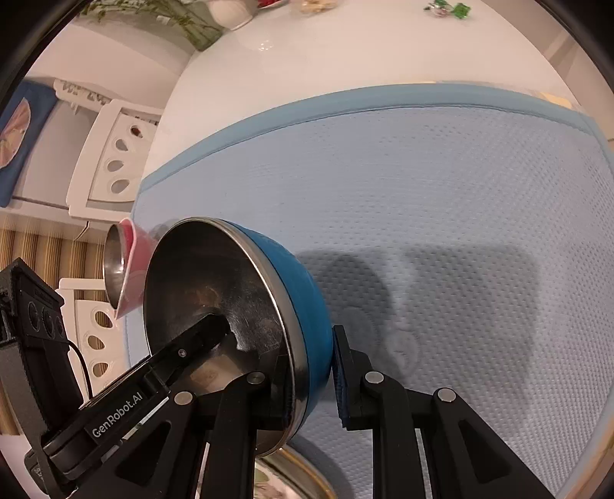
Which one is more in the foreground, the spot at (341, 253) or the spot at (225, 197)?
spot at (341, 253)

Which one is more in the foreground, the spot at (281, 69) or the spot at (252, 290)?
spot at (252, 290)

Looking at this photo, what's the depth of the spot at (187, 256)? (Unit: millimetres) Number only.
136

